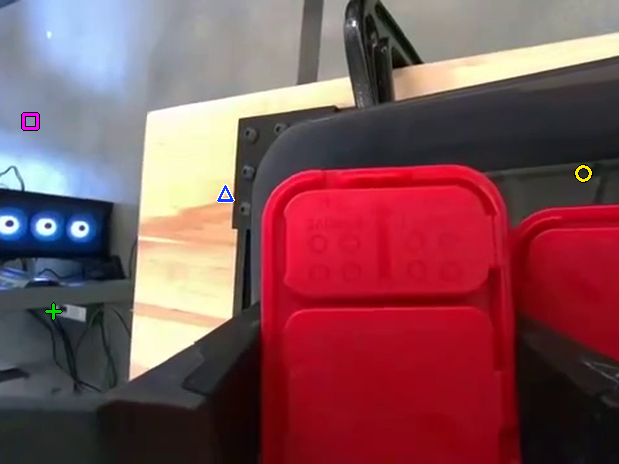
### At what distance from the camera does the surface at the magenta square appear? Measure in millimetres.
2265 mm

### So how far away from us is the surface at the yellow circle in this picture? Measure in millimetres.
150 mm

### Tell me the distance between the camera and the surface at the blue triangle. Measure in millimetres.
259 mm

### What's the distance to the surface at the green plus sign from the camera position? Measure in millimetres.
1477 mm

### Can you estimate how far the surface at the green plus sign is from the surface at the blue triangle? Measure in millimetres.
1500 mm

